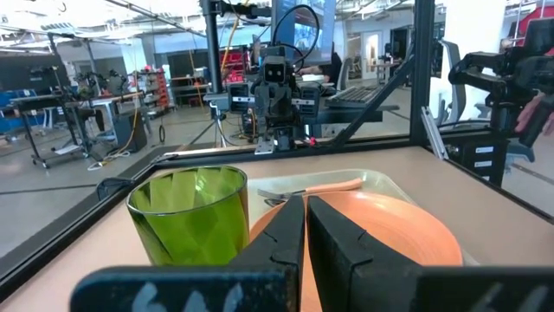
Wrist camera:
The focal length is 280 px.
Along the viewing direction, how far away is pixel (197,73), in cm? Somewhere near 506.7 cm.
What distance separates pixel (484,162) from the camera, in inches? It's 31.6 in away.
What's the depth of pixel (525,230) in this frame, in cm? About 37.9 cm from the camera.
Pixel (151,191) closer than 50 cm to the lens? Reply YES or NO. YES
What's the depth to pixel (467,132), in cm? Its depth is about 80.5 cm.
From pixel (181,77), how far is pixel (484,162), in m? My estimate is 5.043 m.
